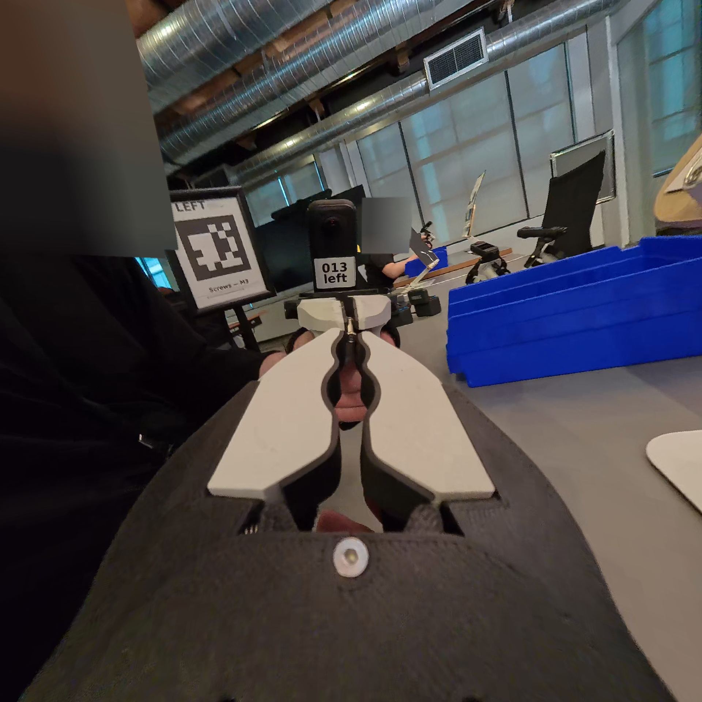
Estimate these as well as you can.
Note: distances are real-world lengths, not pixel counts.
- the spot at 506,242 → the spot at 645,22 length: 102.4 in
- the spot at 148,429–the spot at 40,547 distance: 4.3 in
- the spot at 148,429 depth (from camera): 11.3 in
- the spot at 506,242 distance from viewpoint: 184.7 in
